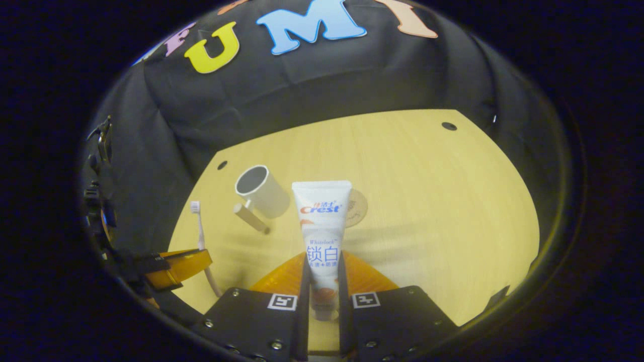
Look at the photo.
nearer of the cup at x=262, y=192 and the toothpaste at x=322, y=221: The toothpaste.
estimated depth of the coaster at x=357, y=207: 302 millimeters.
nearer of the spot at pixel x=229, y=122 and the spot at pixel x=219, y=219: The spot at pixel x=219, y=219.
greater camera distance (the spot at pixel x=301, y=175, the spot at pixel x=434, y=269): The spot at pixel x=301, y=175.
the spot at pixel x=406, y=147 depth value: 383 millimeters.
